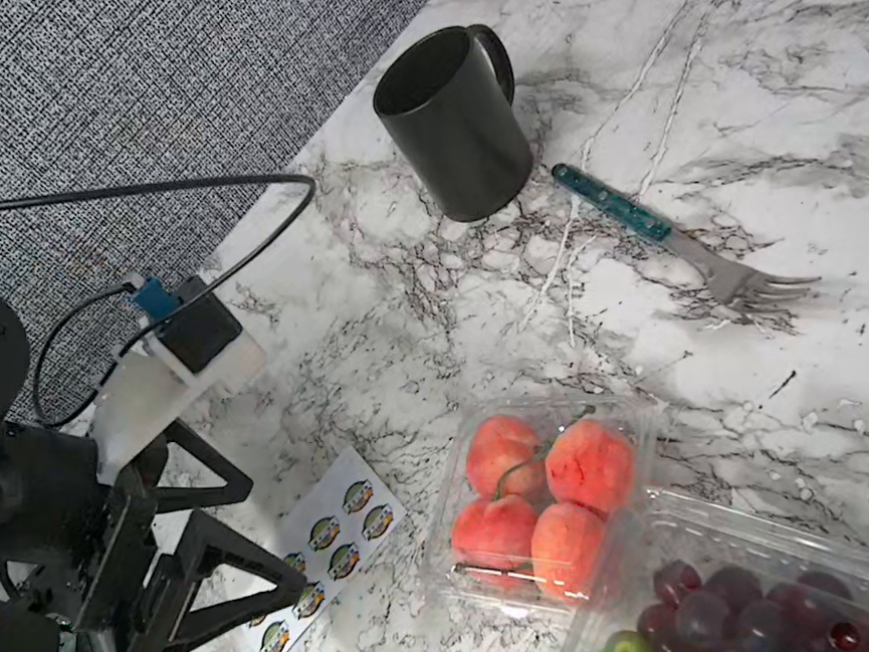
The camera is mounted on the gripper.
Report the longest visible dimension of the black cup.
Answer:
5.0 inches.
